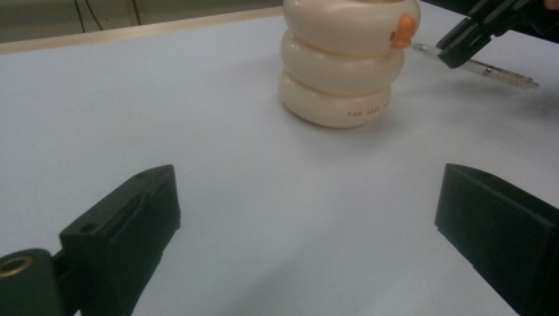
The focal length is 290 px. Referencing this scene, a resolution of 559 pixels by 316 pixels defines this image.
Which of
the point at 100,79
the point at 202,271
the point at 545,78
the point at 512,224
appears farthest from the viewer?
the point at 545,78

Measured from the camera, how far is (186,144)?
222 mm

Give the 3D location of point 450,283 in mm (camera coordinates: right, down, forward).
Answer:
(94, 70, 157)

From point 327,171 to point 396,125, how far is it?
0.093 metres

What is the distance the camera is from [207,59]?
0.323 m

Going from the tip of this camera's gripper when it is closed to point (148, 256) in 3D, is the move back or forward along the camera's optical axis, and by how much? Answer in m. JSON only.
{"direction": "back", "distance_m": 0.046}

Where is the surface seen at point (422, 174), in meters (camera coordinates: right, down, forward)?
(0.108, 0.012, 0.215)

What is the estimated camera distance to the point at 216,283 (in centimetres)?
14.8

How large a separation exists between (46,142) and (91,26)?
1270mm

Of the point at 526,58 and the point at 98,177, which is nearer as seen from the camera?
the point at 98,177

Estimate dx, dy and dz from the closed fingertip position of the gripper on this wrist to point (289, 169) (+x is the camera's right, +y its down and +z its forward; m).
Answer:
(-0.003, 0.001, 0.097)

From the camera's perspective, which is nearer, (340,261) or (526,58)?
(340,261)

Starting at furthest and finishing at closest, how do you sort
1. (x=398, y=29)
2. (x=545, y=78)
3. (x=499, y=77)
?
(x=545, y=78) > (x=499, y=77) > (x=398, y=29)

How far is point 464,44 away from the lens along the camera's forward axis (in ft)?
0.870

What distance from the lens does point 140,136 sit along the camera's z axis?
0.224m

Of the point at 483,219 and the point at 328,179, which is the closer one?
the point at 483,219

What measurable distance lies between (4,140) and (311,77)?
23.3 centimetres

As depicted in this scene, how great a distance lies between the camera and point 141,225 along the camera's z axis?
0.213 ft

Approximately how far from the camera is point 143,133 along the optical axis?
227 millimetres

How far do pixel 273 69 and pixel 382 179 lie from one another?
179mm

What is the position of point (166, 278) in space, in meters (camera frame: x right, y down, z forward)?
(-0.059, 0.063, 0.148)

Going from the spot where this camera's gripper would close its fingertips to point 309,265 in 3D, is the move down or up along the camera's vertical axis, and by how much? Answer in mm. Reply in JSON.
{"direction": "down", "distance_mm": 52}

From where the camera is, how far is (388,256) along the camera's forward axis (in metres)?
0.166

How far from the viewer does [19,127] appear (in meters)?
0.222

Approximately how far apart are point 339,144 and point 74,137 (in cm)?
20.7

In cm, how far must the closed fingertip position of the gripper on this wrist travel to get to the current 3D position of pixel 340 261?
7.4

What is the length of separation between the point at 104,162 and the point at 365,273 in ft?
0.615
